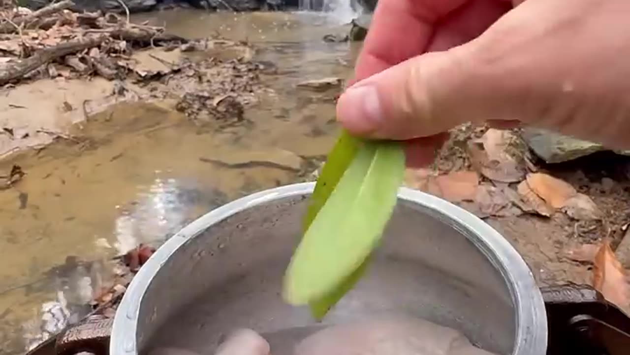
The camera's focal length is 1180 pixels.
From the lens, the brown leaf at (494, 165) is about 1352 millimetres away.
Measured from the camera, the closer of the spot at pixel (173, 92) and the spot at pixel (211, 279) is the spot at pixel (211, 279).
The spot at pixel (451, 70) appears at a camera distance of 805 millimetres.
